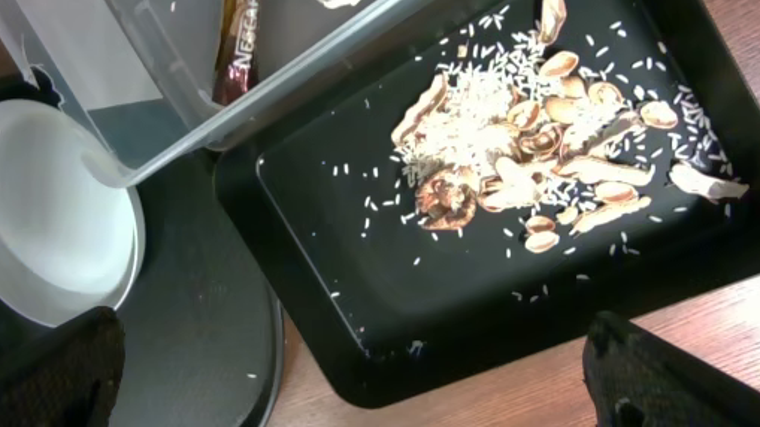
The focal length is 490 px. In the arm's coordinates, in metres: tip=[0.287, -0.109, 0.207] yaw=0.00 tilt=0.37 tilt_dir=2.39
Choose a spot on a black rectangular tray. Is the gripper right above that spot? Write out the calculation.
Black rectangular tray: at (420, 308)
Going straight down, the gripper lands at: (448, 155)
Offset right in the picture ~ -0.015 m
Offset up in the picture ~ -0.105 m
Picture right, in the arm's axes = (cos(yaw), sin(yaw)) = (cos(0.00), sin(0.00)) = (1.000, 0.000)
Picture up, in the arm's axes = (-sin(yaw), cos(yaw)) = (0.000, 1.000)
Move = offset right * picture right + offset up * picture up = -0.015 * (1.000, 0.000) + (-0.105) * (0.000, 1.000) = (-0.015, -0.105) m
Target = tip + move = (0.287, -0.109) + (-0.015, -0.105) = (0.272, -0.214) m
Distance to move = sqrt((-0.015)**2 + (-0.105)**2) = 0.106 m
Lined up (within 0.02 m)? 0.106 >= 0.02, so no
